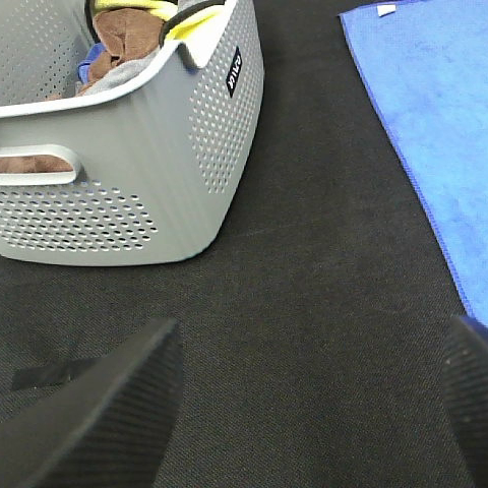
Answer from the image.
Still short of the basket at (156, 146) after the jaws advance 10 centimetres straight ahead? (yes/no)
yes
what's the side-to-side gap from the fingers to the basket at (156, 146)
Use cm. Roughly is fine. Don't use digits.
left: eleven centimetres
